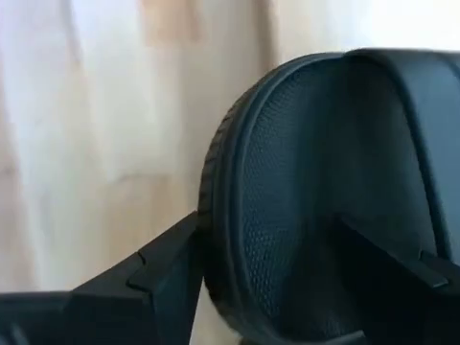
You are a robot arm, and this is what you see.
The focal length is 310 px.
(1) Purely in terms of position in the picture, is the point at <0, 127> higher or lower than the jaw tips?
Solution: Higher
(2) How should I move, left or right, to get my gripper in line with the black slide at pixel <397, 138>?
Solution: Right
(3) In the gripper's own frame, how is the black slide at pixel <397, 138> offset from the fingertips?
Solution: 1.6 inches to the right, 1.1 inches up, 0.3 inches forward
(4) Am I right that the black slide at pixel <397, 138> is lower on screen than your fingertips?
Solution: No
